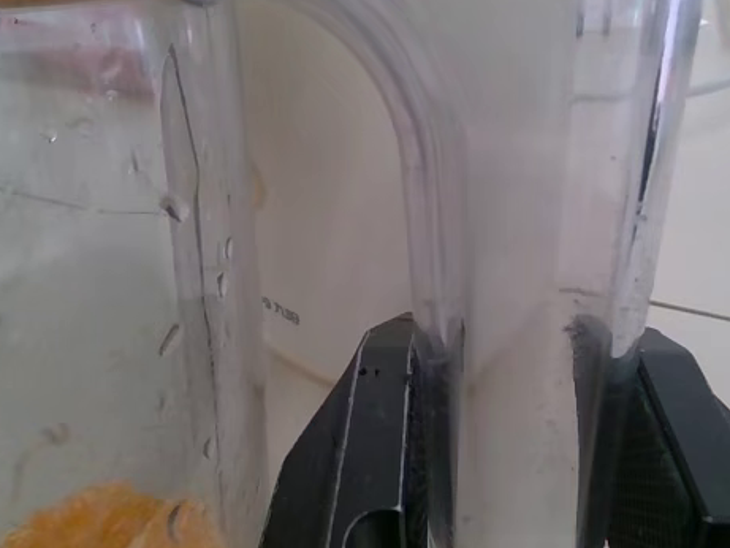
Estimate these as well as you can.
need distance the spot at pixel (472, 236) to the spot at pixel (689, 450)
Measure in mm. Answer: approximately 37 millimeters
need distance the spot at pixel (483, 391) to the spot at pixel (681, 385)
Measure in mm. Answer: approximately 24 millimeters
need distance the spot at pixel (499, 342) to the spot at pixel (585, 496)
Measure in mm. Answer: approximately 23 millimeters
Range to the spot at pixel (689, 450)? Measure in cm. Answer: approximately 6.3 centimeters
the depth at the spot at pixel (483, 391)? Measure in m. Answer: approximately 0.082 meters
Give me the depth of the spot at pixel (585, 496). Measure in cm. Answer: approximately 7.8 centimeters
